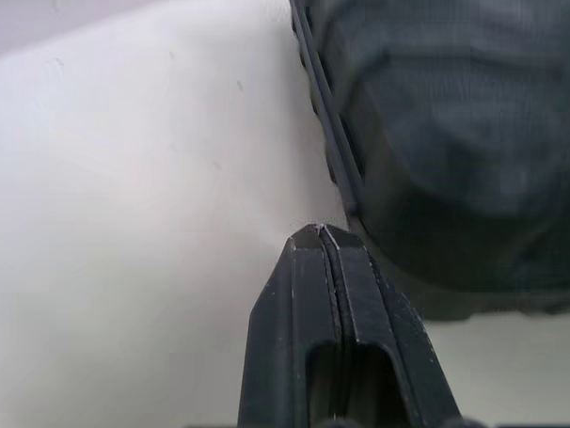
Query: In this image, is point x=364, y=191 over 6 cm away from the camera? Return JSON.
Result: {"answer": true}
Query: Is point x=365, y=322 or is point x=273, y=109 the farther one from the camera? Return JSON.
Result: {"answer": "point x=273, y=109"}
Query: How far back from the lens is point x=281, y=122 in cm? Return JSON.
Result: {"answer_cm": 17.9}
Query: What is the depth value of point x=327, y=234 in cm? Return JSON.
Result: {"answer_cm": 8.3}
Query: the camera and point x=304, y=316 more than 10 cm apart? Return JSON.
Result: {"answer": false}
